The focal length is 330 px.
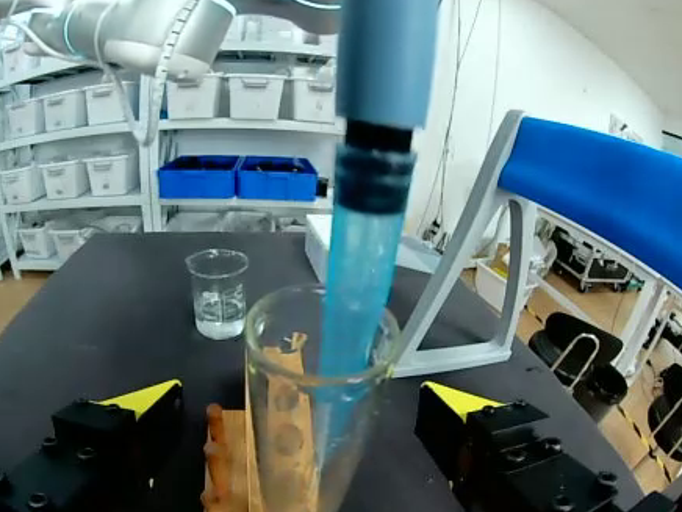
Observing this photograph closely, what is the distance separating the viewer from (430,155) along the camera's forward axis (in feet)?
7.92

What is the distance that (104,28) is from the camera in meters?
0.20

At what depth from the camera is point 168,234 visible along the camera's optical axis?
58.0cm

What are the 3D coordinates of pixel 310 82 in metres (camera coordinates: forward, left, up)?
(1.464, 0.130, 0.856)

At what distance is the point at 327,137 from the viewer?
2.17 metres

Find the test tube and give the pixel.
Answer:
[294,453]

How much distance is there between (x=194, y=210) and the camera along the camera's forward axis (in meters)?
1.96

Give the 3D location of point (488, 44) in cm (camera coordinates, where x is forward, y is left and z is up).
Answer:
(214.3, -128.2, 175.3)

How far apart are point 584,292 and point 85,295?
3426mm

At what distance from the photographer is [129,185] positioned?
1.57 metres

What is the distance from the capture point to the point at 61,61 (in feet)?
3.53

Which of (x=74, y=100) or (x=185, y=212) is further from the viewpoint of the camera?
(x=185, y=212)

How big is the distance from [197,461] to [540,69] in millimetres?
3498

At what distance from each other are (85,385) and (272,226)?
1.79 meters

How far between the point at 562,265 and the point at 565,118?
4.876ft

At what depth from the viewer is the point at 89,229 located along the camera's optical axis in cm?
152.2

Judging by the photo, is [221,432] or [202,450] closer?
[221,432]

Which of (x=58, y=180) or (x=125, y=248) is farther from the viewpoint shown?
(x=58, y=180)
